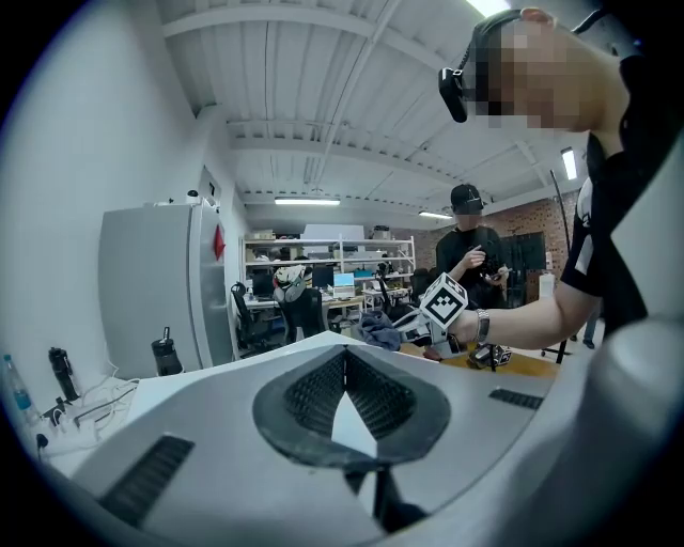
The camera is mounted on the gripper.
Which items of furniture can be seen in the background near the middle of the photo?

Shelves, desks and office chairs.

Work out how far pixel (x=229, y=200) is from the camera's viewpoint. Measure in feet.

Approx. 5.5 feet.

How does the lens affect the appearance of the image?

The wide-angle fisheye lens curves the scene and leaves the corners of the image dark.

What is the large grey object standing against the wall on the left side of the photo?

It appears to be a refrigerator or a tall cabinet.

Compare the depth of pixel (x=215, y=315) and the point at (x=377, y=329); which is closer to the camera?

The point at (x=377, y=329).

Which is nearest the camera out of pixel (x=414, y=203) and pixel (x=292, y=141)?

Pixel (x=292, y=141).

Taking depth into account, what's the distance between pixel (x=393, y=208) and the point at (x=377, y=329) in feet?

Approx. 13.7 feet.

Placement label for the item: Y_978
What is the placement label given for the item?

The placement label given for the item is Y_978.

